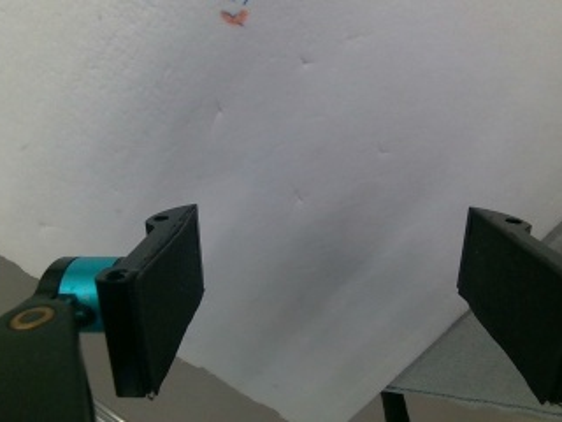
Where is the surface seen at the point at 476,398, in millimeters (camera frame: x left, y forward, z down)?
(-86, 163, 82)

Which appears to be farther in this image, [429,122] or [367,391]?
[367,391]

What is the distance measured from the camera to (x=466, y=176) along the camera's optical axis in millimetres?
141

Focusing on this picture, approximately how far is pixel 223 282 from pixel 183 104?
72mm

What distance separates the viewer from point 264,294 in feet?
0.520

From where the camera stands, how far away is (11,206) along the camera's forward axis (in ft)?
0.515

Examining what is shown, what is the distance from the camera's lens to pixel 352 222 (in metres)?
0.149

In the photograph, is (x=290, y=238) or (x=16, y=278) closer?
(x=290, y=238)

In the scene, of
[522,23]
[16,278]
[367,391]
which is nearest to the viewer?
[522,23]

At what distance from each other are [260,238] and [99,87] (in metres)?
0.083

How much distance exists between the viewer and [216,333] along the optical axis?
16.4 cm

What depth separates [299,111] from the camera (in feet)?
0.460

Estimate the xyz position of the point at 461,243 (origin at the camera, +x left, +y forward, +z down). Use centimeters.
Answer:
(-7.1, 14.8, 1.3)

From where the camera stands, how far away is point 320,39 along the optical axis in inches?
5.27

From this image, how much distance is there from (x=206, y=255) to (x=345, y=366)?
76mm

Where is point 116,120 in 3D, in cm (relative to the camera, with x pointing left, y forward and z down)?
(6.2, 14.6, -3.4)

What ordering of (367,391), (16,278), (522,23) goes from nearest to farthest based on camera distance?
(522,23)
(367,391)
(16,278)

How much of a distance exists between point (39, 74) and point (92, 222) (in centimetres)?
5.8

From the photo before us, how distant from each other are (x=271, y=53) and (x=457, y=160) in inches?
3.11

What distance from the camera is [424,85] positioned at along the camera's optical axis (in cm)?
13.5

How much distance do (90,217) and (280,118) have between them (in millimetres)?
86

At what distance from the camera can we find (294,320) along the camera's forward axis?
0.526 ft
